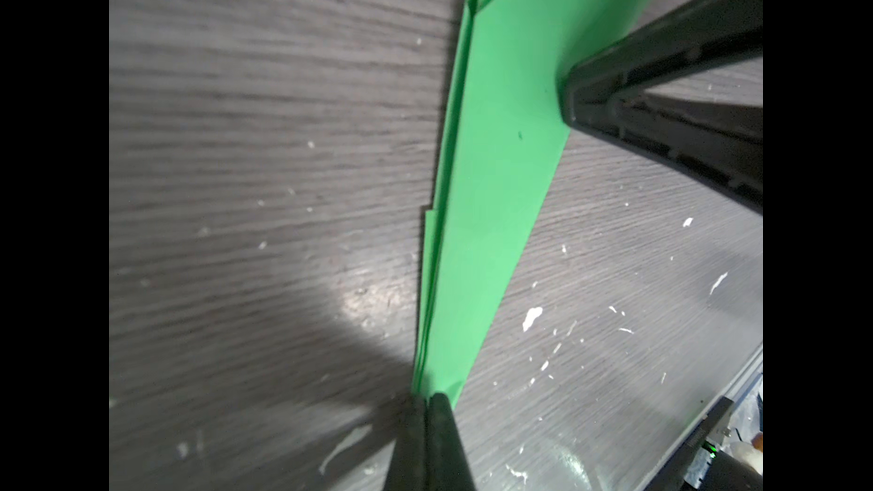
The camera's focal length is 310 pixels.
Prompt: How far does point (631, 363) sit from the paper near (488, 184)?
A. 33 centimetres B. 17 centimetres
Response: B. 17 centimetres

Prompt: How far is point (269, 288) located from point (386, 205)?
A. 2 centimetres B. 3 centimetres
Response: B. 3 centimetres

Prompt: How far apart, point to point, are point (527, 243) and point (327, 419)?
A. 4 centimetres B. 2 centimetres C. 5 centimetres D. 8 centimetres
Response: D. 8 centimetres

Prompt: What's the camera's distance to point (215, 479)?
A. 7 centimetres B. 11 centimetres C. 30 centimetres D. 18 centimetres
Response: A. 7 centimetres

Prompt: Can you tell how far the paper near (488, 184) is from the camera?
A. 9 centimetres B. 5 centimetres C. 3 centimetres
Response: A. 9 centimetres

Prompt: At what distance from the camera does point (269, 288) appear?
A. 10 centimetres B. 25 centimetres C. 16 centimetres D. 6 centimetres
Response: D. 6 centimetres

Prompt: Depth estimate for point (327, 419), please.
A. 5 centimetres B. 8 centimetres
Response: B. 8 centimetres

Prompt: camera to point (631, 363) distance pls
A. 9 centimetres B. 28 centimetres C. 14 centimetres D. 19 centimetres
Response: D. 19 centimetres

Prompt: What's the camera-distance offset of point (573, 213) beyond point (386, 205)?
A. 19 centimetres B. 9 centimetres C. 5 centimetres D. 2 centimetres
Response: C. 5 centimetres

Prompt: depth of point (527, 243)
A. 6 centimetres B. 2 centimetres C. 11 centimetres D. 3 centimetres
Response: C. 11 centimetres

